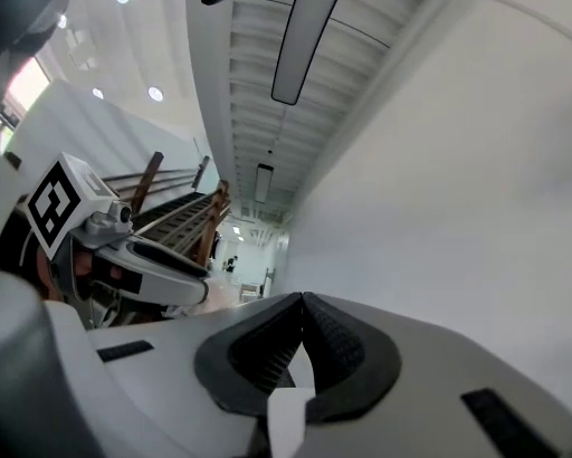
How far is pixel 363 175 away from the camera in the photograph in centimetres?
87.4

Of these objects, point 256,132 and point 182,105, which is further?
point 182,105

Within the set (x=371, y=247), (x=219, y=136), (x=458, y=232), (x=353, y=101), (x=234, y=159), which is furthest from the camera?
(x=234, y=159)

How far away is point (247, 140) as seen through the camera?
1.948 metres

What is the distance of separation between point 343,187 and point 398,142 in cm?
53.7

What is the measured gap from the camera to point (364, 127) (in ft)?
3.009

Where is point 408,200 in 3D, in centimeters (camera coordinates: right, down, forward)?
(45.0, -10.0, 52.3)

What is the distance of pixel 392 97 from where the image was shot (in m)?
0.636

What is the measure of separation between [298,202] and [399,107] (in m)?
2.073

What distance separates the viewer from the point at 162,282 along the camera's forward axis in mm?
114

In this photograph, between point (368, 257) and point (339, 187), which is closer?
point (368, 257)

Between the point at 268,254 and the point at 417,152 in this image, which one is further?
the point at 268,254

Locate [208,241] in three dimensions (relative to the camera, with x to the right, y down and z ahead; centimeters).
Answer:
(-118.9, 20.6, 250.6)

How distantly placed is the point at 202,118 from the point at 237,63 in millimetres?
655

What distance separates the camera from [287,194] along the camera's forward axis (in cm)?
330.9

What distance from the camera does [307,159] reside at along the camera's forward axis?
2121mm

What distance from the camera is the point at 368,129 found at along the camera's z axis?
2.877 feet

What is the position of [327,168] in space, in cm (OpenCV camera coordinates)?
(40.6, -59.8, 155.2)

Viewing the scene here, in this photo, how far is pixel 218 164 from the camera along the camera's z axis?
225.1 centimetres

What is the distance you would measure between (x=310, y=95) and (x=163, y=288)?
5.453 ft

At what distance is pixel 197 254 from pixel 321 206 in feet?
6.744

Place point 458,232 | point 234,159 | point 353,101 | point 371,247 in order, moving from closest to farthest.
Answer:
point 458,232
point 371,247
point 353,101
point 234,159

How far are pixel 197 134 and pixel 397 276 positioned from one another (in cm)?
458.6
